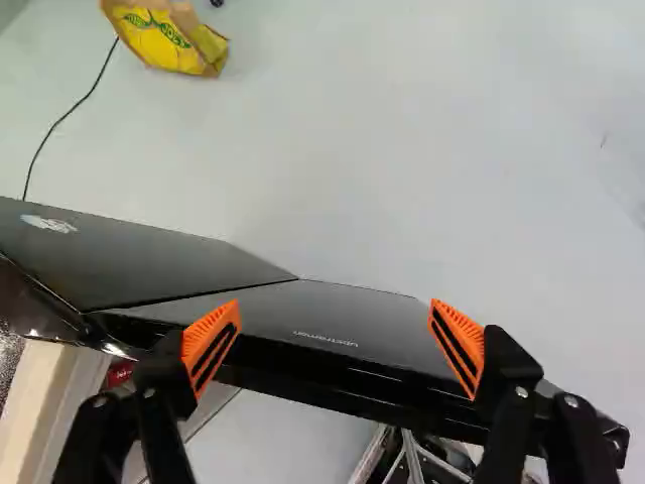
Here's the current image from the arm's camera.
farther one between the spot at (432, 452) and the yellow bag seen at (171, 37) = the yellow bag seen at (171, 37)
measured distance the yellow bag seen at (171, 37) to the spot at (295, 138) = 0.673 m
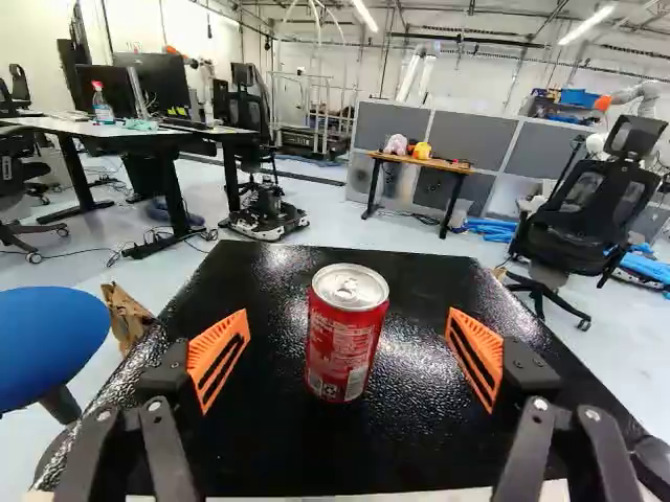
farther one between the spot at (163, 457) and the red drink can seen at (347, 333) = the red drink can seen at (347, 333)
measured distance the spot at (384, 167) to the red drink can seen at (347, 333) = 3.171 m
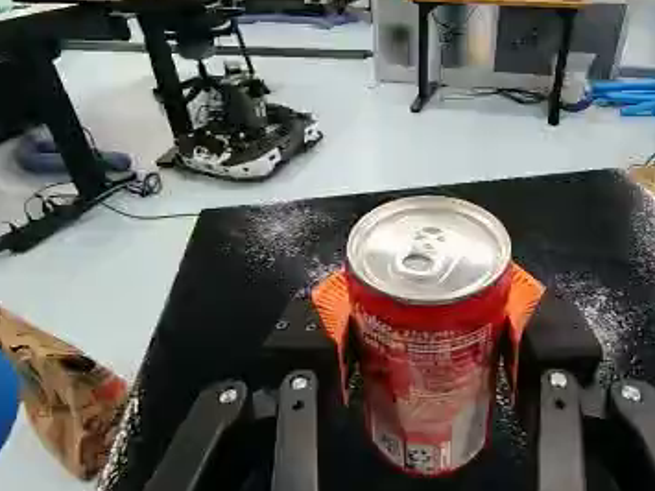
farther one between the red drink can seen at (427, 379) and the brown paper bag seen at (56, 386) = the brown paper bag
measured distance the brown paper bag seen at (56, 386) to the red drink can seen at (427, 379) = 1.111 m
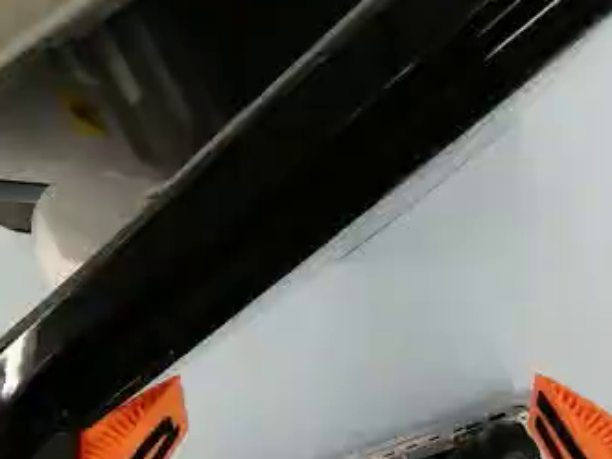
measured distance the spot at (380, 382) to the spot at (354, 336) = 0.116 m
